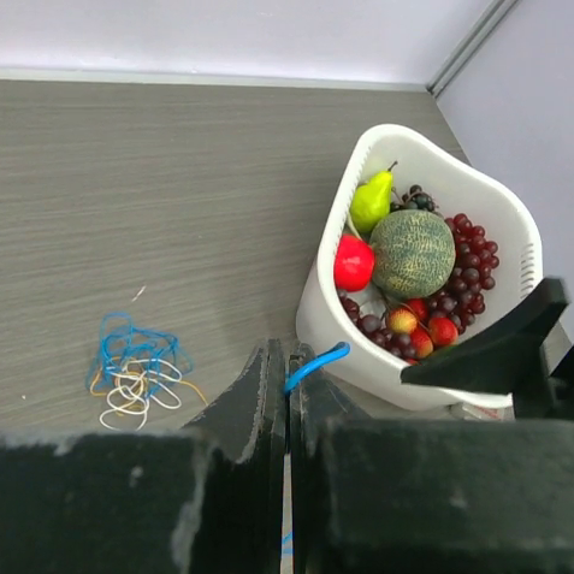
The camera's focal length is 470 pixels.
How far is the basket near <459, 187> from the red apple near <355, 259>? Answer in a sentence.
The distance is about 21.0 cm.
What does the melon measure across? Answer in a sentence.
My estimate is 10.0 cm.
What's the camera depth reading for the basket? Tell me briefly.
About 67.5 cm from the camera.
